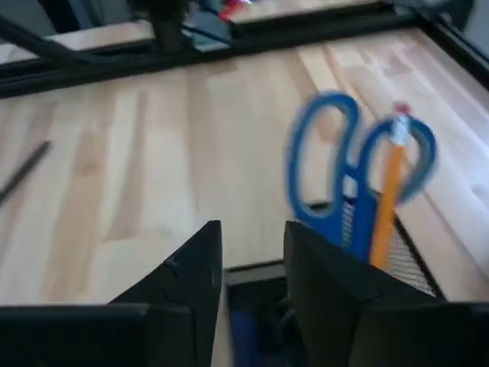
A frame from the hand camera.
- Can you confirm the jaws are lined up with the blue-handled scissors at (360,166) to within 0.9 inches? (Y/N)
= N.
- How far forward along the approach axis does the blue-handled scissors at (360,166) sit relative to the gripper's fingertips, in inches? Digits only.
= 2.7
